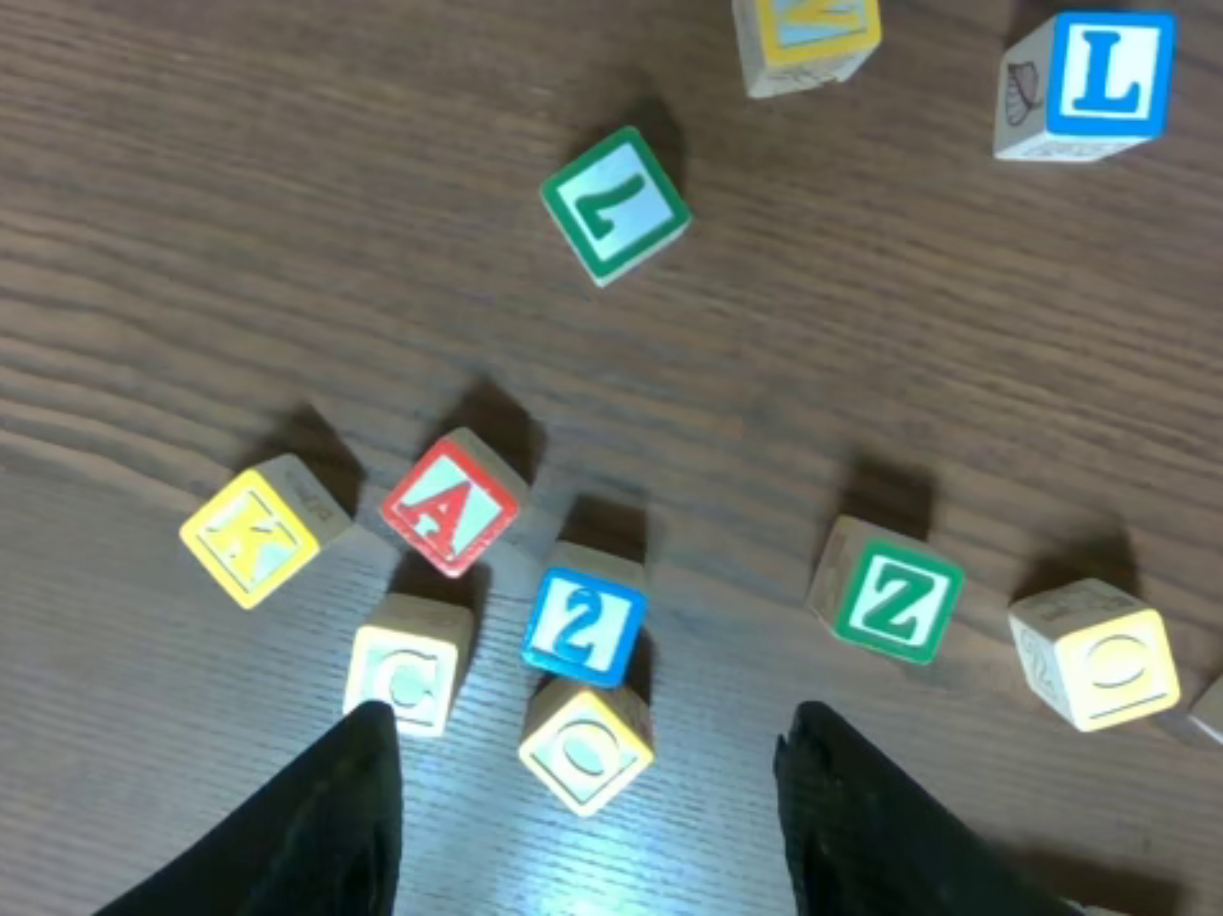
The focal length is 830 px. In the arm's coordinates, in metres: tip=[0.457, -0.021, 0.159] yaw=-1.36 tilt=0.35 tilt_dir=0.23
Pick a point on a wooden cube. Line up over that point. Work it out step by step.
Wooden cube: pixel (1086, 633)
Spot straight below the gripper: (585, 508)
Error right in the picture ≈ 0.139 m
Error up in the picture ≈ -0.029 m
Picture right, in the arm's axes = (cos(yaw), sin(yaw)) = (cos(-1.36), sin(-1.36)) = (0.209, -0.978)
Picture up, in the arm's axes = (-sin(yaw), cos(yaw)) = (0.978, 0.209)
Move = error right · picture right + error up · picture up = 0.139 · (0.209, -0.978) + (-0.029) · (0.978, 0.209) = (0.001, -0.142) m
Goal = tip + move = (0.457, -0.021) + (0.001, -0.142) = (0.458, -0.163) m
Length of the move = √(0.001² + (-0.142)²) = 0.142 m
Lined up before moving (within 0.02 m)? 0.142 ≥ 0.02, so no
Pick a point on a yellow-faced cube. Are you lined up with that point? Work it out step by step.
Yellow-faced cube: pixel (587, 738)
Spot straight below the gripper: (585, 508)
Error right in the picture ≈ 0.001 m
Error up in the picture ≈ -0.063 m
Picture right, in the arm's axes = (cos(yaw), sin(yaw)) = (cos(-1.36), sin(-1.36)) = (0.209, -0.978)
Picture up, in the arm's axes = (-sin(yaw), cos(yaw)) = (0.978, 0.209)
Move = error right · picture right + error up · picture up = 0.001 · (0.209, -0.978) + (-0.063) · (0.978, 0.209) = (-0.061, -0.014) m
Goal = tip + move = (0.457, -0.021) + (-0.061, -0.014) = (0.396, -0.035) m
Length of the move = √((-0.061)² + (-0.014)²) = 0.063 m
Lined up (within 0.02 m)? 0.063 ≥ 0.02, so no
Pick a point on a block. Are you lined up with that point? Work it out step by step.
Block: pixel (1086, 75)
Spot straight below the gripper: (585, 508)
Error right in the picture ≈ 0.127 m
Error up in the picture ≈ 0.118 m
Picture right, in the arm's axes = (cos(yaw), sin(yaw)) = (cos(-1.36), sin(-1.36)) = (0.209, -0.978)
Picture up, in the arm's axes = (-sin(yaw), cos(yaw)) = (0.978, 0.209)
Move = error right · picture right + error up · picture up = 0.127 · (0.209, -0.978) + 0.118 · (0.978, 0.209) = (0.142, -0.100) m
Goal = tip + move = (0.457, -0.021) + (0.142, -0.100) = (0.599, -0.121) m
Length of the move = √(0.142² + (-0.100)²) = 0.174 m
Lined up (within 0.02 m)? 0.174 ≥ 0.02, so no
